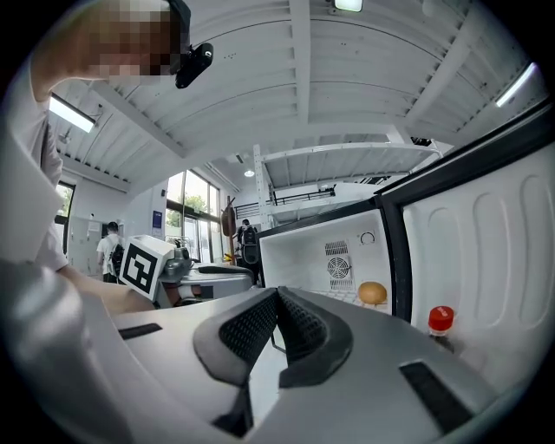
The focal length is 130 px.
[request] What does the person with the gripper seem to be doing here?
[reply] Putting in or taking out fridge items
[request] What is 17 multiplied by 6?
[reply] 102
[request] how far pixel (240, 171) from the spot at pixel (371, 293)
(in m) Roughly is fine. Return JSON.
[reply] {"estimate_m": 6.4}
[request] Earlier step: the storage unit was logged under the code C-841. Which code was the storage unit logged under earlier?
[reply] The storage unit was logged under the code C-841.
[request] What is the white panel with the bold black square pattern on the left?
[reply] A fiducial marker
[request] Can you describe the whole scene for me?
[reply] This is a wide fisheye view from a gripper in a bright room with a white ribbed ceiling and tall windows. A white compartment with a dark-edged door stands open on the right, and a person leans in on the left with their face blurred out. Another person stands in the background.
